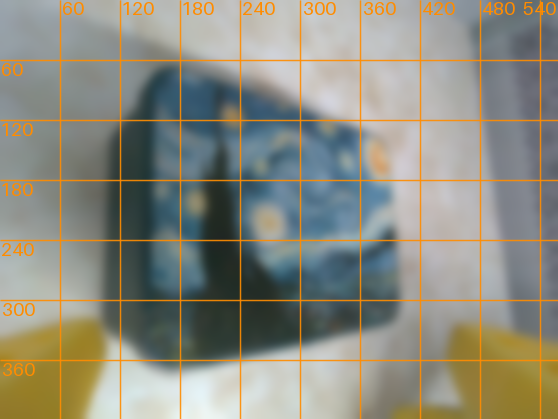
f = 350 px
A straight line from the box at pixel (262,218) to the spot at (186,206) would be 1.6 inches long.
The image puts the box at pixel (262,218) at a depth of 6.7 inches.
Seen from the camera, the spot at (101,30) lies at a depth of 8.1 inches.
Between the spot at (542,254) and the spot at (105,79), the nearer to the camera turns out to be the spot at (105,79).
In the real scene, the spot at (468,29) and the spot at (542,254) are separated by 16.7 inches, point to point.
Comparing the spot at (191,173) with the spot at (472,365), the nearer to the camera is the spot at (472,365).
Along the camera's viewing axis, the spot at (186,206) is 5.7 inches out.
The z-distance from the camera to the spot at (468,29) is 24.9 inches.
